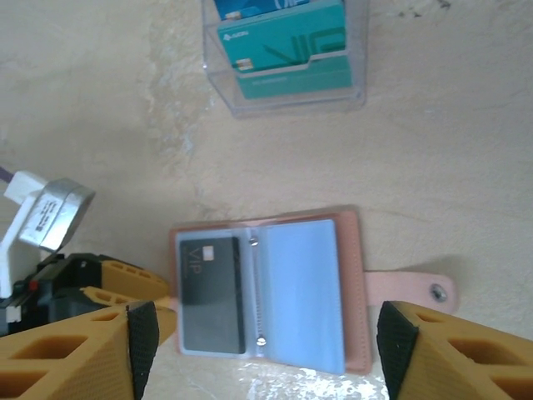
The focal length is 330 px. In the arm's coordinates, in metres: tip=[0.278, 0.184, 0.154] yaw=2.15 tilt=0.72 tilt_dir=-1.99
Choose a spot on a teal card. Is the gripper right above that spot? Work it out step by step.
Teal card: pixel (283, 50)
Where the gripper would land: (358, 272)
Gap right in the image ≈ -0.037 m
Gap up in the image ≈ 0.147 m
Image right, in the arm's axes = (cos(yaw), sin(yaw)) = (cos(2.15), sin(2.15)) = (-0.547, 0.837)
Image up, in the arm's axes = (-sin(yaw), cos(yaw)) = (-0.837, -0.547)
Move = gap right * image right + gap up * image up = -0.037 * (-0.547, 0.837) + 0.147 * (-0.837, -0.547) = (-0.103, -0.111) m
New position = tip + move = (0.278, 0.184) + (-0.103, -0.111) = (0.175, 0.073) m
Distance to move = sqrt((-0.103)^2 + (-0.111)^2) = 0.151 m
Lined up (within 0.02 m)? 0.151 >= 0.02, so no
